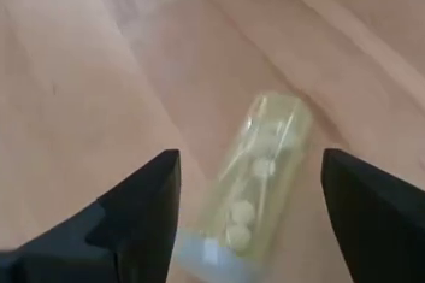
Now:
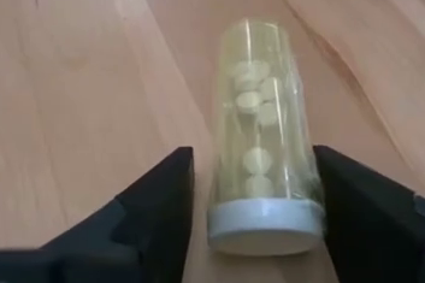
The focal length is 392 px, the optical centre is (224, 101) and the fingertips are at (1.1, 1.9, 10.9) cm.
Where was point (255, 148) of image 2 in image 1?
[243, 201]
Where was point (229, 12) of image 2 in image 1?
[220, 78]
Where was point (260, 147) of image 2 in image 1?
[247, 200]
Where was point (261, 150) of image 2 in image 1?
[248, 203]
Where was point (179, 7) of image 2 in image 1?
[176, 79]
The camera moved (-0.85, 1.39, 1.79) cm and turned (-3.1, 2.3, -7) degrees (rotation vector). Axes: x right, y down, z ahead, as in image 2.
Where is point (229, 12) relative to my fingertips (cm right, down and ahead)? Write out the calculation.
Same point in image 1: (220, 78)
Lens distortion: small
Without the rotation = (220, 78) rotated by (3.1, -2.3, 7) degrees = (208, 55)
Shift in y = 55 − 12 = 43 px
Pixels from centre = 55 − 101 = -46 px
Depth = (focal length × move down − pixels from centre × move ahead) ÷ shift = (392 × 1.39 − (-46) × 1.79) ÷ 43 = (544.88 − (-82.34)) ÷ 43 = 627.22 ÷ 43 = 14.6 cm
Right of the camera = (x − centre x) × depth ÷ focal length = (229 − 224) × 14.6 ÷ 392 = 0.2 cm
Down from the camera = (y − centre y) × depth ÷ focal length = (12 − 101) × 14.6 ÷ 392 = -3.3 cm
From the fingertips = (right, down, depth) − fingertips = (0.2, -3.3, 14.6) − (1.1, 1.9, 10.9) = (-0.9, -5.2, 3.7) cm
Would closing now pinch that exact spot? no
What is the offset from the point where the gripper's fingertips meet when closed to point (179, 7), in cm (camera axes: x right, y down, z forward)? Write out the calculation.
Same point in image 1: (176, 79)
Lens distortion: small
Without the rotation = (176, 79) rotated by (3.1, -2.3, 7) degrees = (164, 51)
Shift in y = 51 − 7 = 44 px
Pixels from centre = 51 − 101 = -50 px
Depth = (focal length × move down − pixels from centre × move ahead) ÷ shift = (392 × 1.39 − (-50) × 1.79) ÷ 44 = (544.88 − (-89.5)) ÷ 44 = 634.38 ÷ 44 = 14.4 cm
Right of the camera = (x − centre x) × depth ÷ focal length = (179 − 224) × 14.4 ÷ 392 = -1.7 cm
Down from the camera = (y − centre y) × depth ÷ focal length = (7 − 101) × 14.4 ÷ 392 = -3.5 cm
From the fingertips = (right, down, depth) − fingertips = (-1.7, -3.5, 14.4) − (1.1, 1.9, 10.9) = (-2.8, -5.4, 3.5) cm
Would closing now pinch that exact spot? no
